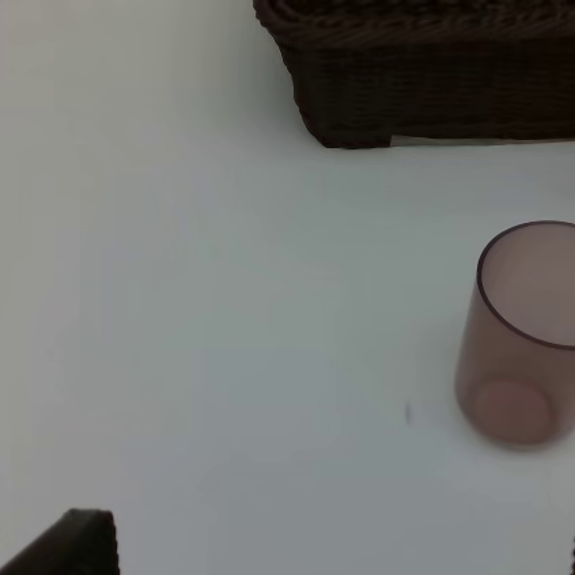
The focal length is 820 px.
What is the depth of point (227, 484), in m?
0.39
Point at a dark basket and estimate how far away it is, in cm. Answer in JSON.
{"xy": [384, 68], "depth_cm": 46.8}
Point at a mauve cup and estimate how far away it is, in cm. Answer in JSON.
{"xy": [558, 306], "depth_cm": 37.7}
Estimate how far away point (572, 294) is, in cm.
37.1
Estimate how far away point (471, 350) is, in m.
0.37
